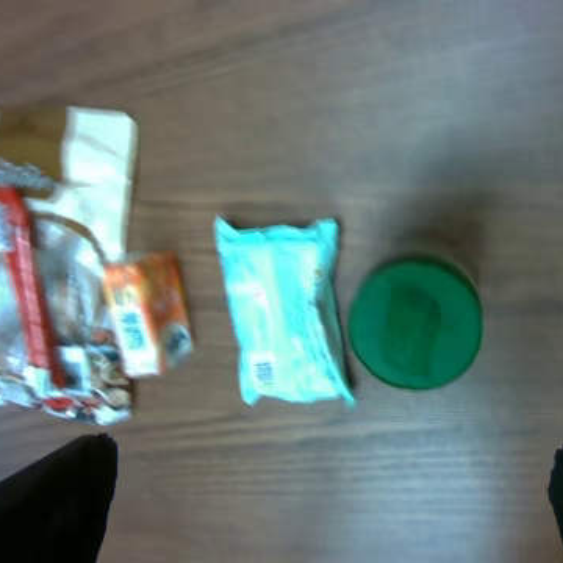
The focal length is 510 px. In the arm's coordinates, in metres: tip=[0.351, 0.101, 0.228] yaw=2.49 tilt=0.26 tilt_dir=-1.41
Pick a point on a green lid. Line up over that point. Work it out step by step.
Green lid: at (415, 318)
Going straight down, the gripper lands at: (398, 275)
Gap right in the picture: about 0.009 m
Gap up in the picture: about -0.020 m
Picture right, in the arm's axes = (cos(yaw), sin(yaw)) = (cos(2.49), sin(2.49)) = (-0.795, 0.606)
Picture up, in the arm's axes = (-sin(yaw), cos(yaw)) = (-0.606, -0.795)
Move = gap right * picture right + gap up * picture up = 0.009 * (-0.795, 0.606) + (-0.020) * (-0.606, -0.795) = (0.005, 0.021) m
New position = tip + move = (0.351, 0.101) + (0.005, 0.021) = (0.356, 0.122) m
Distance to move = sqrt(0.005^2 + 0.021^2) = 0.022 m
Lined up before moving (within 0.02 m)? 0.022 >= 0.02, so no
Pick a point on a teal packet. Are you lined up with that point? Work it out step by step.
Teal packet: at (276, 258)
Going straight down, the gripper lands at: (398, 275)
Gap right in the picture: about -0.079 m
Gap up in the picture: about -0.009 m (as if seen from straight overhead; perspective puts the point's pixel above the landing spot)
Picture right, in the arm's axes = (cos(yaw), sin(yaw)) = (cos(2.49), sin(2.49)) = (-0.795, 0.606)
Picture up, in the arm's axes = (-sin(yaw), cos(yaw)) = (-0.606, -0.795)
Move = gap right * picture right + gap up * picture up = -0.079 * (-0.795, 0.606) + (-0.009) * (-0.606, -0.795) = (0.068, -0.041) m
New position = tip + move = (0.351, 0.101) + (0.068, -0.041) = (0.419, 0.060) m
Distance to move = sqrt(0.068^2 + (-0.041)^2) = 0.079 m
Lined up (within 0.02 m)? 0.079 >= 0.02, so no
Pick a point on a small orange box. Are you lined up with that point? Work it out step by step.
Small orange box: at (144, 294)
Going straight down, the gripper lands at: (398, 275)
Gap right in the picture: about -0.159 m
Gap up in the picture: about -0.032 m
Picture right, in the arm's axes = (cos(yaw), sin(yaw)) = (cos(2.49), sin(2.49)) = (-0.795, 0.606)
Picture up, in the arm's axes = (-sin(yaw), cos(yaw)) = (-0.606, -0.795)
Move = gap right * picture right + gap up * picture up = -0.159 * (-0.795, 0.606) + (-0.032) * (-0.606, -0.795) = (0.146, -0.071) m
New position = tip + move = (0.351, 0.101) + (0.146, -0.071) = (0.497, 0.030) m
Distance to move = sqrt(0.146^2 + (-0.071)^2) = 0.162 m
Lined up (within 0.02 m)? 0.162 >= 0.02, so no
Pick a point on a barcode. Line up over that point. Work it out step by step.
Barcode: at (130, 322)
Going straight down, the gripper lands at: (398, 275)
Gap right in the picture: about -0.166 m
Gap up in the picture: about -0.049 m
Picture right, in the arm's axes = (cos(yaw), sin(yaw)) = (cos(2.49), sin(2.49)) = (-0.795, 0.606)
Picture up, in the arm's axes = (-sin(yaw), cos(yaw)) = (-0.606, -0.795)
Move = gap right * picture right + gap up * picture up = -0.166 * (-0.795, 0.606) + (-0.049) * (-0.606, -0.795) = (0.162, -0.062) m
New position = tip + move = (0.351, 0.101) + (0.162, -0.062) = (0.513, 0.039) m
Distance to move = sqrt(0.162^2 + (-0.062)^2) = 0.173 m
Lined up before moving (within 0.02 m)? 0.173 >= 0.02, so no
